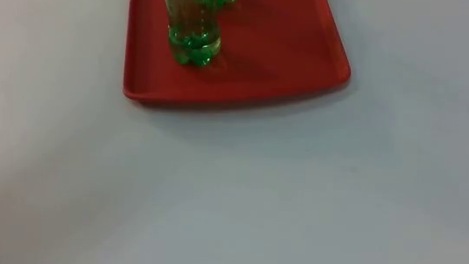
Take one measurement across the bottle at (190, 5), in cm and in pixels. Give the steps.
Actual size ≈ 5.3 cm
Endpoints: (167, 6), (216, 4)
Size in the image = √((216 − 167)² + (6 − 4)²) = 49 px
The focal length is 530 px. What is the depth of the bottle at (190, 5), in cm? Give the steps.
Depth = focal length × actual size ÷ size in the image = 530 × 5.3 ÷ 49 = 57.3 cm
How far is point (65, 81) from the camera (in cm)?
62.4
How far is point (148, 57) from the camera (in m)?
0.64
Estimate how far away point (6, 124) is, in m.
0.58
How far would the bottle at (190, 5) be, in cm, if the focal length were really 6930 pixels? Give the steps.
Depth = focal length × actual size ÷ size in the image = 6930 × 5.3 ÷ 49 = 749.6 cm
